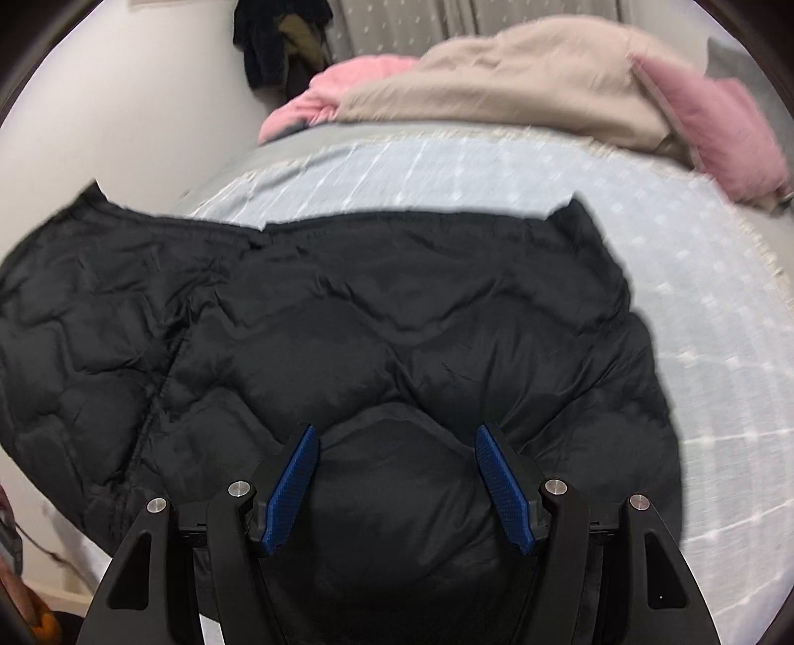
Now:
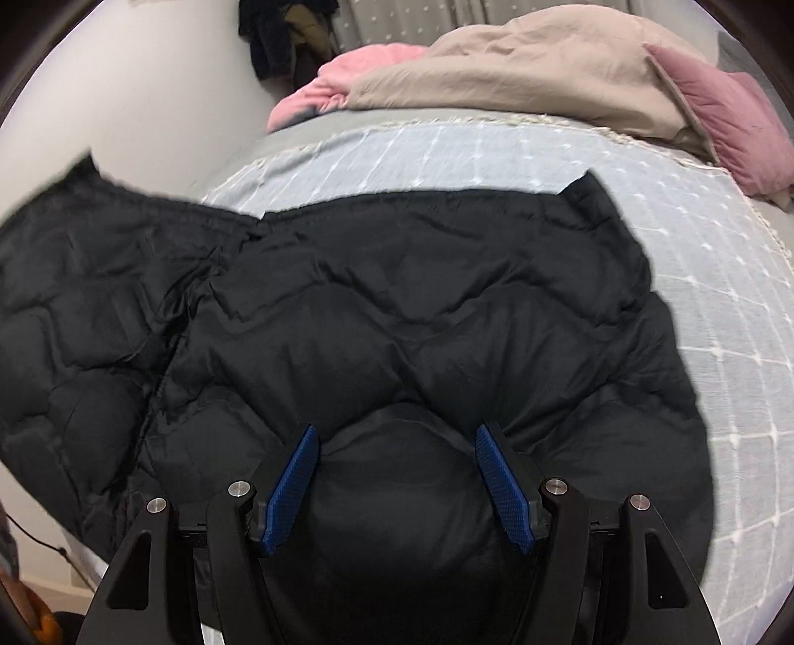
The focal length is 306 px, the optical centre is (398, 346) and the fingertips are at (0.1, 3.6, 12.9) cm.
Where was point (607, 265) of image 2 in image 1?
[589, 284]
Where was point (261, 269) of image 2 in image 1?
[264, 280]
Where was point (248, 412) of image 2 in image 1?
[247, 412]
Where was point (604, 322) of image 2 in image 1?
[585, 331]
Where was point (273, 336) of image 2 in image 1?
[274, 342]
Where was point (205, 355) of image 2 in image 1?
[210, 360]
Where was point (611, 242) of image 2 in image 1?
[593, 263]
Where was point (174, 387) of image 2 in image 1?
[179, 388]
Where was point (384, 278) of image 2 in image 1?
[379, 290]
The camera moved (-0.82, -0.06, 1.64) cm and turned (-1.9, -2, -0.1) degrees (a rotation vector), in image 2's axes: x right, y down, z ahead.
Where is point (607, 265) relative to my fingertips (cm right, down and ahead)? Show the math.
Match in image 1: (589, 284)
Lens distortion: too large to triangulate
Depth ≈ 15.6 cm
Right of the camera ≈ 13.3 cm
Down from the camera ≈ -5.1 cm
Offset = (right, down, depth) − fingertips = (13.3, -5.1, 15.6) − (0.1, 3.6, 12.9) = (13.2, -8.7, 2.7) cm
Between the fingers? no
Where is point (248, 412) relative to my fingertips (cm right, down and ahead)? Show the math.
Match in image 1: (247, 412)
Lens distortion: too large to triangulate
Depth ≈ 14.4 cm
Right of the camera ≈ -7.8 cm
Down from the camera ≈ 3.5 cm
Offset = (right, down, depth) − fingertips = (-7.8, 3.5, 14.4) − (0.1, 3.6, 12.9) = (-7.9, -0.1, 1.5) cm
Between the fingers? no
